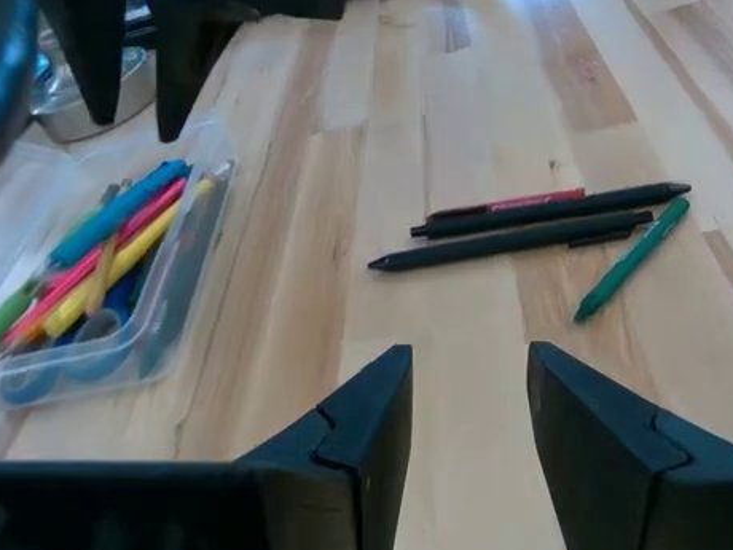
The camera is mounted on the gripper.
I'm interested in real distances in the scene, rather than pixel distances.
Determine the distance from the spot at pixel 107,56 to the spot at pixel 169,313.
Roughly 13.4 centimeters.
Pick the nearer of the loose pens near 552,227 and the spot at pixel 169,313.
The loose pens near 552,227.
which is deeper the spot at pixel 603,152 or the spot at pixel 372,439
The spot at pixel 603,152.
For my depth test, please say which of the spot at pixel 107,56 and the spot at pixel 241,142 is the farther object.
The spot at pixel 241,142.
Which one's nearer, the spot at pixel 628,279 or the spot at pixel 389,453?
The spot at pixel 389,453.
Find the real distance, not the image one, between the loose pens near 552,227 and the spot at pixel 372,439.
Roughly 21.3 centimeters.
